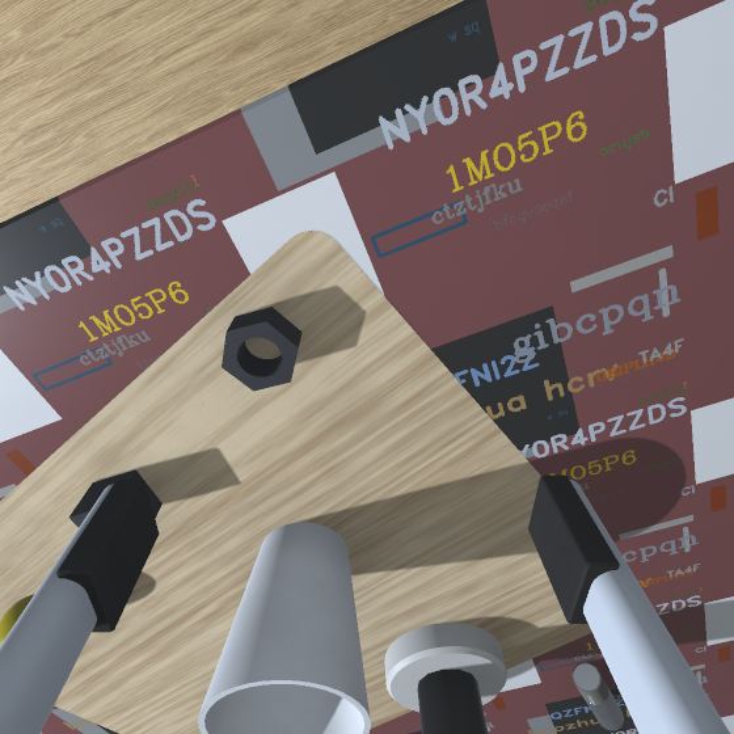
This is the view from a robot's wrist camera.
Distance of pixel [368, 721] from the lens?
Its depth is about 218 mm.
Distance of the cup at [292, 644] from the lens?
Its depth is about 215 mm.
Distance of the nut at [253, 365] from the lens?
Its depth is about 225 mm.
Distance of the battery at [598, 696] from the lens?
Its depth is about 359 mm.
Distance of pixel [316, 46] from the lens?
Its depth is about 752 mm.
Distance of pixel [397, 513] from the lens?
Its depth is about 287 mm.
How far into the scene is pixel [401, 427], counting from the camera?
Close to 255 mm.
